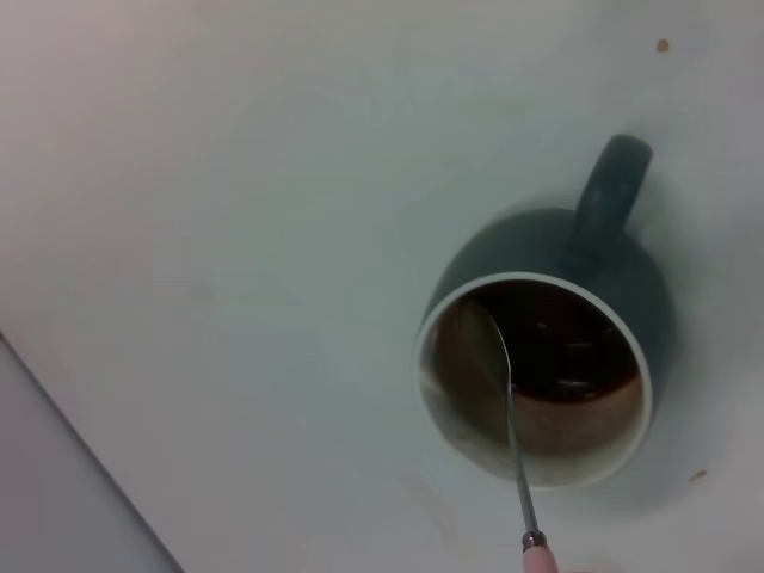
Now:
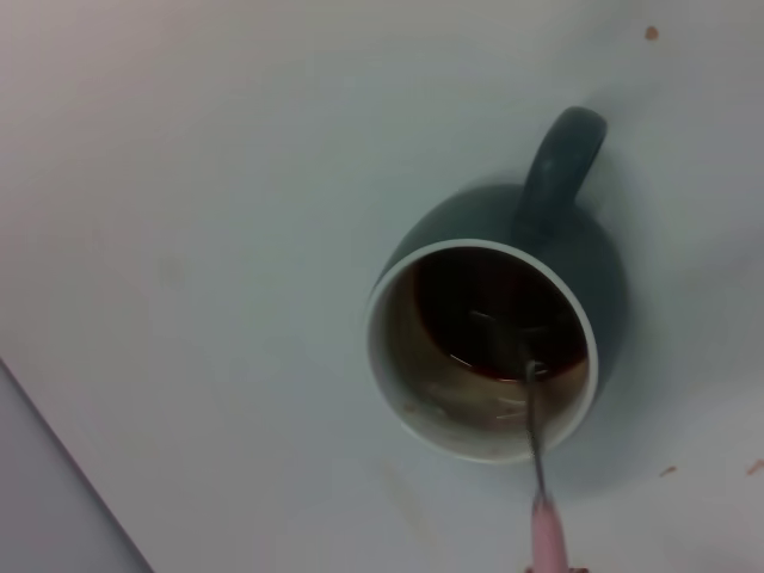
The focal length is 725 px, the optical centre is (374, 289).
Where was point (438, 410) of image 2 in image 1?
[489, 437]
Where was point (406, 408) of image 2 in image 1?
[458, 437]
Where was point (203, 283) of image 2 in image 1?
[248, 311]
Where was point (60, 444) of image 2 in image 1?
[112, 469]
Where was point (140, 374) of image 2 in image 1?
[188, 399]
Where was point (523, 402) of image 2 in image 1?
[573, 425]
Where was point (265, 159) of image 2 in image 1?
[307, 189]
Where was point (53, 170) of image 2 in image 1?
[100, 204]
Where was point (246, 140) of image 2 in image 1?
[288, 171]
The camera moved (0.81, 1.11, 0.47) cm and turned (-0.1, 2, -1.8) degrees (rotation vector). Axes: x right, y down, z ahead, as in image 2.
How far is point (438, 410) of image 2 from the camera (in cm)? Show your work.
Same point in image 1: (489, 437)
Lens distortion: small
Corrected for the turn = (489, 437) rotated by (0.1, -2, 1.8) degrees = (459, 438)
Shift in y = 438 − 410 = 28 px
Pixels from centre = 438 − 289 = 149 px
Depth = (focal length × move down − pixels from centre × move ahead) / shift = (725 × 1.11 − 149 × 0.47) / 28 = (804.75 − 70.03) / 28 = 734.72 / 28 = 26.2 cm
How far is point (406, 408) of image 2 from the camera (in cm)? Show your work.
Same point in image 1: (458, 437)
Lens distortion: small
Corrected for the turn = (458, 437) rotated by (0.1, -2, 1.8) degrees = (428, 437)
Shift in y = 437 − 408 = 29 px
Pixels from centre = 437 − 289 = 148 px
Depth = (focal length × move down − pixels from centre × move ahead) / shift = (725 × 1.11 − 148 × 0.47) / 29 = (804.75 − 69.56) / 29 = 735.19 / 29 = 25.4 cm
